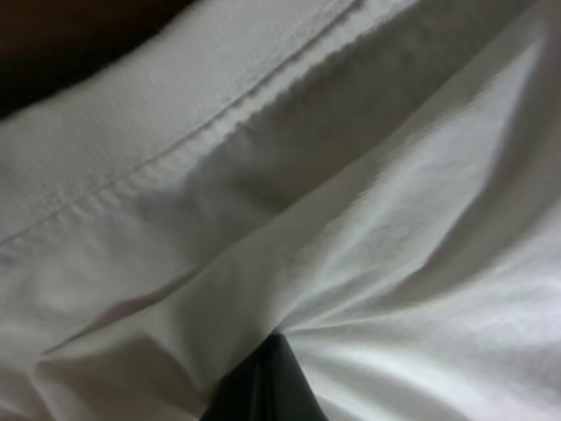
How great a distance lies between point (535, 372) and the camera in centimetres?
13.5

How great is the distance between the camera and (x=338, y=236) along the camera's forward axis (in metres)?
0.086

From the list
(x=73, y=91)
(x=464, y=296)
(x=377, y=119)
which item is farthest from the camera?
(x=464, y=296)

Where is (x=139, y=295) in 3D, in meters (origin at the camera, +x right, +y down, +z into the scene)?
(-0.030, 0.018, 0.084)

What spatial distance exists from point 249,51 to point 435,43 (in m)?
0.038

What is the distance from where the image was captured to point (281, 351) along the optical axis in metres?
0.081

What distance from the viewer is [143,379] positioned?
0.093 metres

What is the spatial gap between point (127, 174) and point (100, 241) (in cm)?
1.5

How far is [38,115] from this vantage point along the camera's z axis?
0.208ft

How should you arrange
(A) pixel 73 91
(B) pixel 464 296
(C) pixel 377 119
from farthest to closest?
(B) pixel 464 296 → (C) pixel 377 119 → (A) pixel 73 91

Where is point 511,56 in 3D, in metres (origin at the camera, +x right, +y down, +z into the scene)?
(0.048, -0.032, 0.084)

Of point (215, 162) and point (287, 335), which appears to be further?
point (287, 335)

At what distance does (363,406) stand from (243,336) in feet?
0.181

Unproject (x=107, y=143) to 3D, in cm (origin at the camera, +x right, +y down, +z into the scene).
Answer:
(-3.0, -1.2, 6.8)

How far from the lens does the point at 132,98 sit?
0.066 m

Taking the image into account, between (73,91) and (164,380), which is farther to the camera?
(164,380)

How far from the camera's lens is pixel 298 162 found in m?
0.083

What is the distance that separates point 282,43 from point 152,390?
8.2cm

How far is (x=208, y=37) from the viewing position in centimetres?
6.5

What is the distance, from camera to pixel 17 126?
6.3 centimetres

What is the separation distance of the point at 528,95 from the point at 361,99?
0.040 metres

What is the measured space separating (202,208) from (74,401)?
0.055m
